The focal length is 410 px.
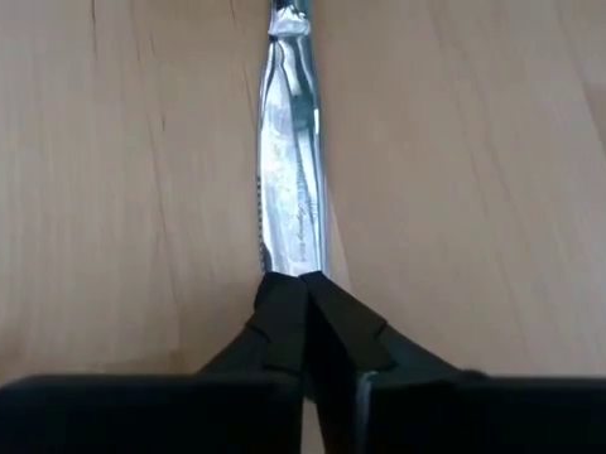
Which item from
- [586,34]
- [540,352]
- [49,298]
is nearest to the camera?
[49,298]

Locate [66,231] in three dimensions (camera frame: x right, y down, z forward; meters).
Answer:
(-0.054, 0.001, 0.089)

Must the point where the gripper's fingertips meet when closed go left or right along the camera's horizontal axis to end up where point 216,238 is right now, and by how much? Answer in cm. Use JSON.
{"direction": "left", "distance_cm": 2.1}

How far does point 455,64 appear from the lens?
4.87 inches

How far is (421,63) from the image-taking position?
120 millimetres

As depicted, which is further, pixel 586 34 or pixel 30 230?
pixel 586 34

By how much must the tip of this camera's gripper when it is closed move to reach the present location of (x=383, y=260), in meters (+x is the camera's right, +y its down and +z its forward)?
(0.019, -0.010, -0.004)

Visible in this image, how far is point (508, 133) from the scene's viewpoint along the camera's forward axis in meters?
0.124

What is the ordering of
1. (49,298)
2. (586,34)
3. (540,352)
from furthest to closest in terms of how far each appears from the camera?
(586,34) → (540,352) → (49,298)

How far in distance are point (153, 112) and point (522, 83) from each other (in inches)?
4.22

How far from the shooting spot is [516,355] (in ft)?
0.365

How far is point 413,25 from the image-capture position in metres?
0.123

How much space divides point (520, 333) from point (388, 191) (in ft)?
0.168

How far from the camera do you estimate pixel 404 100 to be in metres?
0.116

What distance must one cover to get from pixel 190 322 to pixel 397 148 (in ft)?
0.228

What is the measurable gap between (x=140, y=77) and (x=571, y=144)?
12.4 centimetres

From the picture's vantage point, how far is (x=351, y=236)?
0.104 metres

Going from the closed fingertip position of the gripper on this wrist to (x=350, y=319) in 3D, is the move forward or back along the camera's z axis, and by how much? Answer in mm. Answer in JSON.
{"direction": "back", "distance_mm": 32}

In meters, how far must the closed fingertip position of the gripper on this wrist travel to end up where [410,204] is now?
0.037

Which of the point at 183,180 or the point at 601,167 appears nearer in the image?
the point at 183,180

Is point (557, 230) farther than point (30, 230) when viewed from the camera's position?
Yes

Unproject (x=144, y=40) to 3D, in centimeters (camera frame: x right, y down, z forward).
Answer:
(-4.1, -4.8, 10.3)

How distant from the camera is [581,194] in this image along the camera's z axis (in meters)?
0.126

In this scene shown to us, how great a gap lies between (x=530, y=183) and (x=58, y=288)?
127mm

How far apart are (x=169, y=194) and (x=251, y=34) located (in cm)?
4.8

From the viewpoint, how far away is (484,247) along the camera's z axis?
11.6 centimetres

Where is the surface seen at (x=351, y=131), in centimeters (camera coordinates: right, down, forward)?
(1.2, -2.5, 10.9)
